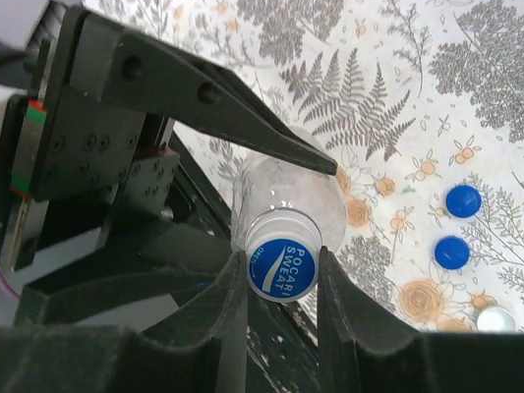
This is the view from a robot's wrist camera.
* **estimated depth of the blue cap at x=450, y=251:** 0.350 m
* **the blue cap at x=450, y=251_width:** 0.029 m
